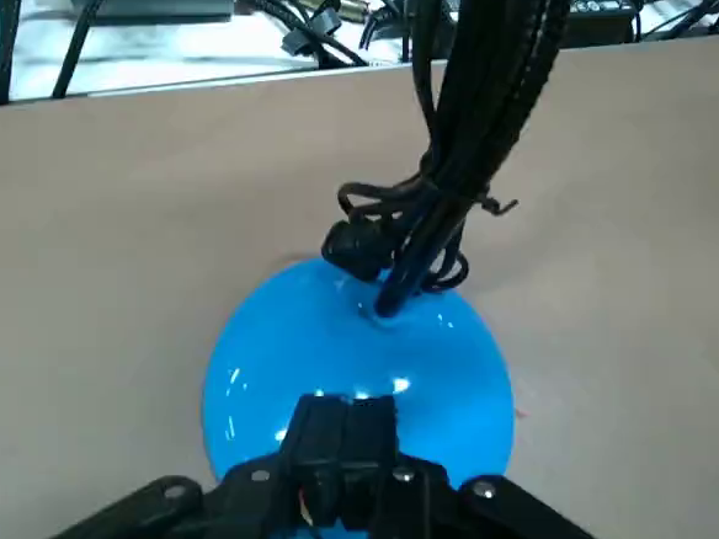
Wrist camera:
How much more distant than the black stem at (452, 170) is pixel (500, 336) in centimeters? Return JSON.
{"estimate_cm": 11.6}
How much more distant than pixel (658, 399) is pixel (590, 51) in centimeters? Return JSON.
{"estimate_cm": 13.3}
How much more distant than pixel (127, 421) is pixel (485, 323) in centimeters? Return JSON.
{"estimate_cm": 5.3}
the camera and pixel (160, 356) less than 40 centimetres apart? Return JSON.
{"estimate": true}
